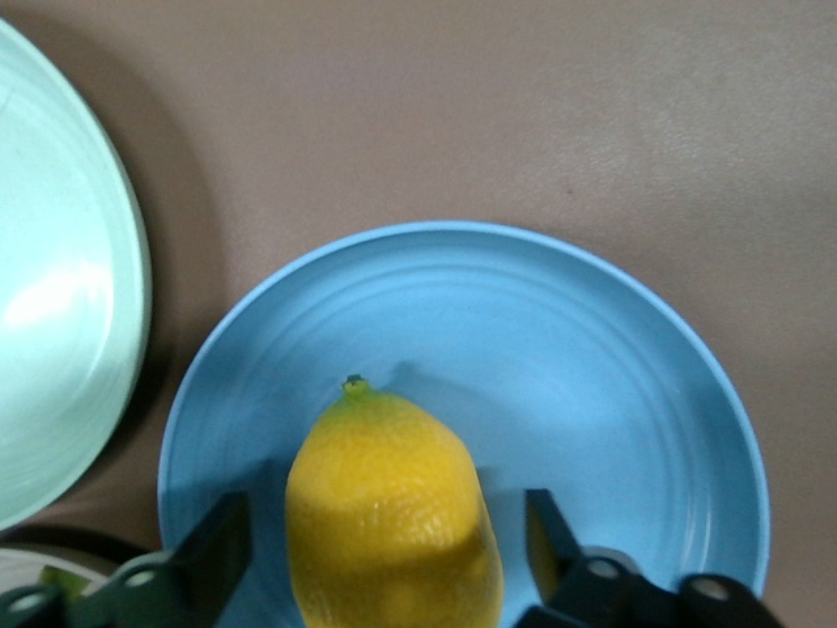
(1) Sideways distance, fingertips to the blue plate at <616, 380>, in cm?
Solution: 7.2 cm to the right
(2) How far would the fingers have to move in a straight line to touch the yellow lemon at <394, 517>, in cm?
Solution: ~3.3 cm
